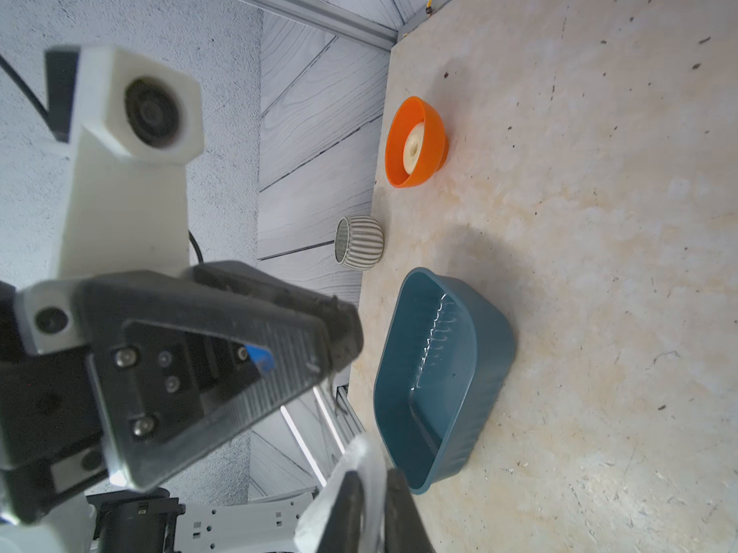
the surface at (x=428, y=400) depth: 0.46 metres
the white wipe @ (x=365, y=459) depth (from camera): 0.09 metres
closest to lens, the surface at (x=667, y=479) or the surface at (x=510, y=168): The surface at (x=667, y=479)
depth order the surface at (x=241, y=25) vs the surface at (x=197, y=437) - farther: The surface at (x=241, y=25)
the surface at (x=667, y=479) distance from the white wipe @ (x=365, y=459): 0.25 metres
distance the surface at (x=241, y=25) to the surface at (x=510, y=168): 0.48 metres
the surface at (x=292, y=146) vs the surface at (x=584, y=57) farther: The surface at (x=292, y=146)
